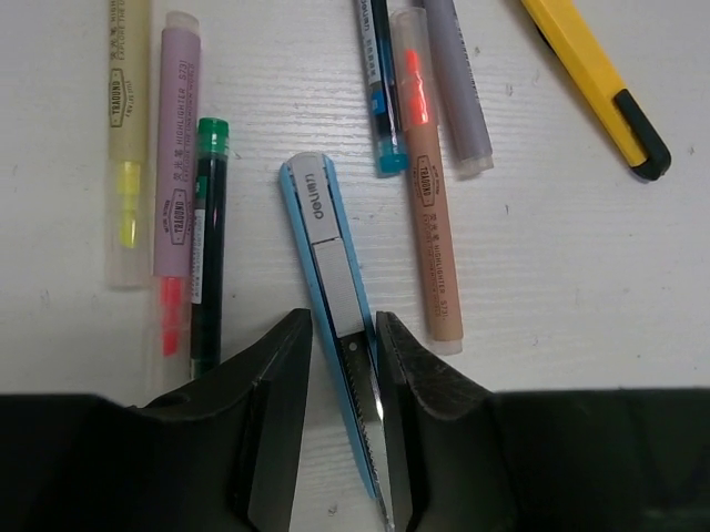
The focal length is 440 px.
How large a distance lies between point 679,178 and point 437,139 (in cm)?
10.7

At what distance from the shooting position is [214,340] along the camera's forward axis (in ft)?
0.461

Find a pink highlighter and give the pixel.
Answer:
[175, 166]

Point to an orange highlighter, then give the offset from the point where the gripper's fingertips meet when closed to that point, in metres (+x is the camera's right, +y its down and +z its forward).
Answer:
(427, 188), offset (0.029, -0.044, -0.003)

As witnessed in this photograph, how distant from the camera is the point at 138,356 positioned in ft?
0.462

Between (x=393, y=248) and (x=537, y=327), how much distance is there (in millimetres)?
65

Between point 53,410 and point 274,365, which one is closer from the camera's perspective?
point 53,410

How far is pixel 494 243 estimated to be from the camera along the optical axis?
0.528 ft

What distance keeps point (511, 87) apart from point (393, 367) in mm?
119

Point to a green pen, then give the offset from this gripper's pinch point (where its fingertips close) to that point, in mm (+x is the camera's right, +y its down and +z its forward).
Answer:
(208, 244), offset (-42, -25, -13)

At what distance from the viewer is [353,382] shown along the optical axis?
0.482 feet

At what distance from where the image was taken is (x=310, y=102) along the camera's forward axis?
0.145 m

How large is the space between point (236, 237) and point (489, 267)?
91 millimetres

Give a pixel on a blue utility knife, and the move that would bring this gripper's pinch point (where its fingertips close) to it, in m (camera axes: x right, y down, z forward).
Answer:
(327, 244), offset (-0.004, -0.025, -0.006)

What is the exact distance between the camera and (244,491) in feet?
0.218

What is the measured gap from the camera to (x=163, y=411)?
0.067m

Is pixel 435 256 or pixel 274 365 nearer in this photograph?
pixel 274 365

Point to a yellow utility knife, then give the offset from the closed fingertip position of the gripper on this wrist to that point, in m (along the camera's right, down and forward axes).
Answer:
[594, 78], offset (0.092, -0.087, 0.008)

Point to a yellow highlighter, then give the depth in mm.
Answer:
(128, 133), 132 mm

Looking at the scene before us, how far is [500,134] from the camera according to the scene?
0.158m

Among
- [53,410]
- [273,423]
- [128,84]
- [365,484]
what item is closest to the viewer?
[53,410]

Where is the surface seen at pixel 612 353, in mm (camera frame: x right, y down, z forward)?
(103, 33, 174)

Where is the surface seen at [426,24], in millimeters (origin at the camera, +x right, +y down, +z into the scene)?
(23, -84, 146)
